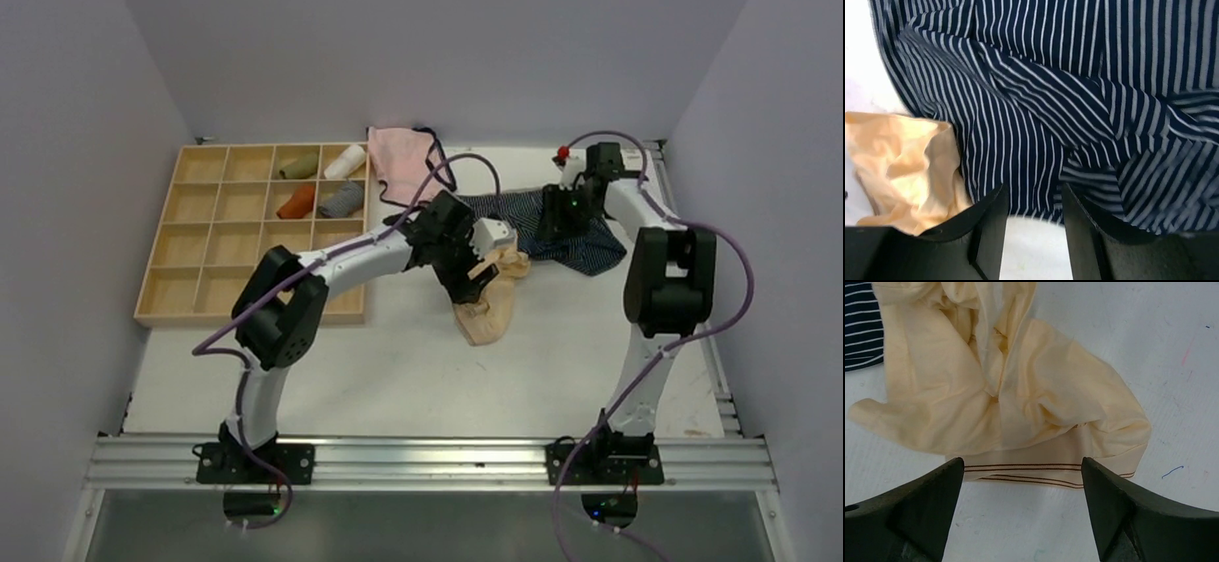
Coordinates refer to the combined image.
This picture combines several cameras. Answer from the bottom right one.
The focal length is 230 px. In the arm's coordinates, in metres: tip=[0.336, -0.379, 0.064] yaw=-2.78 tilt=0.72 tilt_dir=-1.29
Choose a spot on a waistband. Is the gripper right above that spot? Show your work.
Waistband: at (1020, 470)
Going straight down, the gripper lands at: (1022, 448)
Error right in the picture ≈ -0.001 m
Error up in the picture ≈ -0.020 m
Picture right, in the arm's axes = (cos(yaw), sin(yaw)) = (cos(-2.78), sin(-2.78)) = (-0.935, -0.354)
Picture up, in the arm's axes = (-sin(yaw), cos(yaw)) = (0.354, -0.935)
Move = error right × picture right + error up × picture up = -0.001 × (-0.935, -0.354) + (-0.020) × (0.354, -0.935) = (-0.006, 0.019) m
Target = tip + move = (0.336, -0.379) + (-0.006, 0.019) = (0.330, -0.360) m
Distance to move = √((-0.006)² + 0.019²) = 0.01992 m
Lined up (within 0.02 m)? 0.01992 < 0.02, so yes
